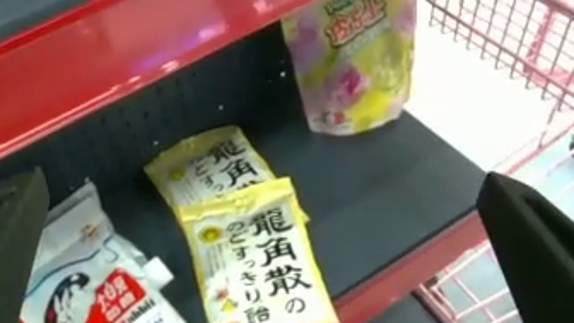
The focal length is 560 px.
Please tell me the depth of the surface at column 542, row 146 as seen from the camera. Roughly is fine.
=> About 51 inches.
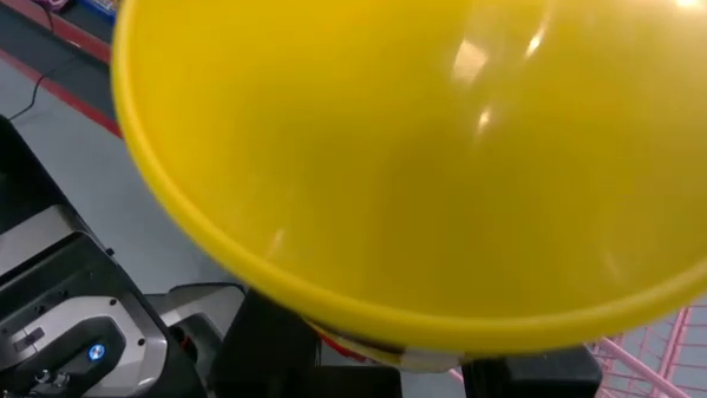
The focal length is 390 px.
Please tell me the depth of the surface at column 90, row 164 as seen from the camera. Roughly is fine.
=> About 48 inches.
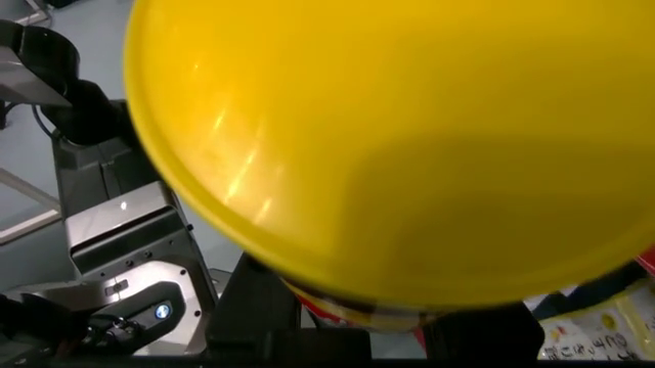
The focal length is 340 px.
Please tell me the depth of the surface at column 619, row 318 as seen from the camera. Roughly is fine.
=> About 22 inches.
